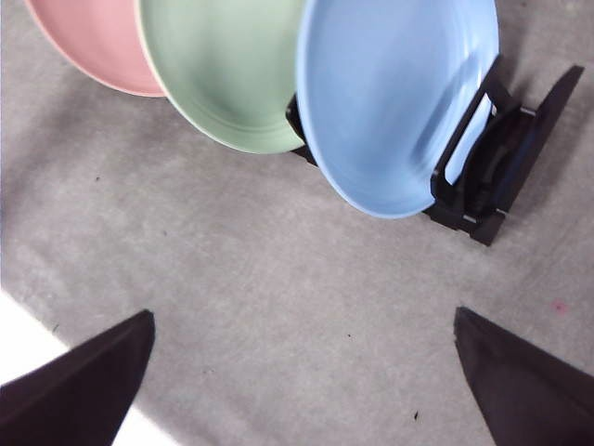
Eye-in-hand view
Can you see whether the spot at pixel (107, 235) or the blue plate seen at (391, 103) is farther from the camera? The spot at pixel (107, 235)
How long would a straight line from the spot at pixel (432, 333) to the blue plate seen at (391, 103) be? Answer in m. Roughly 0.180 m
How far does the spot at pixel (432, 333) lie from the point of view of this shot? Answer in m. Roughly 0.331 m
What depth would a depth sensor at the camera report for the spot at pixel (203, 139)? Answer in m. Roughly 0.433 m
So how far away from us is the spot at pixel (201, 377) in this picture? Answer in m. Roughly 0.363 m
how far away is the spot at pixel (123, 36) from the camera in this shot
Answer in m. Roughly 0.407 m
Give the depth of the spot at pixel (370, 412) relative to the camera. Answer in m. Roughly 0.325 m
